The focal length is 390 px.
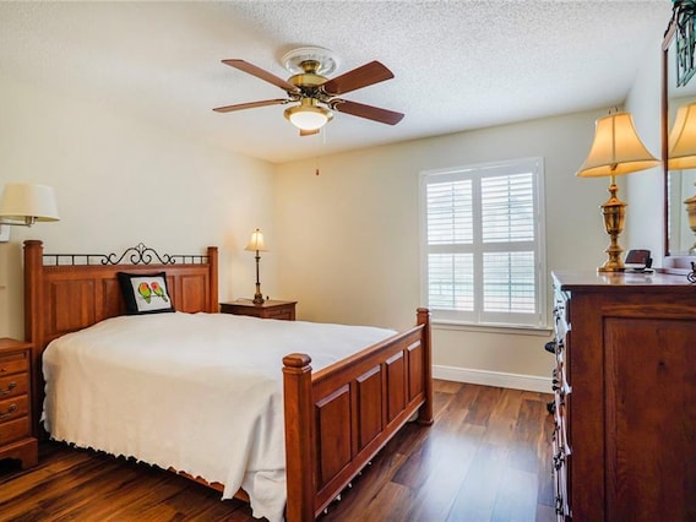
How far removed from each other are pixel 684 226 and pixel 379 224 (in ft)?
9.71

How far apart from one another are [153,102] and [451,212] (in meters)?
2.91

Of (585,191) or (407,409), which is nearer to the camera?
(407,409)

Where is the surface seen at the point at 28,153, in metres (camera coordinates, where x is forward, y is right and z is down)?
(2.75, -2.30, -0.77)

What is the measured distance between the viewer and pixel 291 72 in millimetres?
2608

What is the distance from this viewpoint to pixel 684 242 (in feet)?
5.72

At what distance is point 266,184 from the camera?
5.03 meters

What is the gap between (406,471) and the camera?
7.75 ft

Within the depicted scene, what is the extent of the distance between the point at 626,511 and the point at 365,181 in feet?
12.5

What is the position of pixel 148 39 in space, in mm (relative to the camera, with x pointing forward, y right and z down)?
(2218, -1144, -1267)

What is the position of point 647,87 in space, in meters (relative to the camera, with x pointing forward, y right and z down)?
(2.54, 1.86, -1.08)

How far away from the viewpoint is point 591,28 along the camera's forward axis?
7.41ft

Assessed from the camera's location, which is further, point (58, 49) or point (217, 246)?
point (217, 246)

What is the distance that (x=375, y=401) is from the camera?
2.35m

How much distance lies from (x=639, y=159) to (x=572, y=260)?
2104mm

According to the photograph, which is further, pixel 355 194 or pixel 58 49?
pixel 355 194

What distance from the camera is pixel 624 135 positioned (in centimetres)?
177

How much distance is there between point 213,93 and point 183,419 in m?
2.30

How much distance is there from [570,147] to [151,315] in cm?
389

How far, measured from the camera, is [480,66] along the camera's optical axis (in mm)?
2661

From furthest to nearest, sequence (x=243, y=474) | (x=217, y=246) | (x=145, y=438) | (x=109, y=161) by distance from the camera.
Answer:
(x=217, y=246)
(x=109, y=161)
(x=145, y=438)
(x=243, y=474)

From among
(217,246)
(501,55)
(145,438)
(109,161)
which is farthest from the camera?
(217,246)

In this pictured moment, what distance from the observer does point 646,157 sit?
171cm
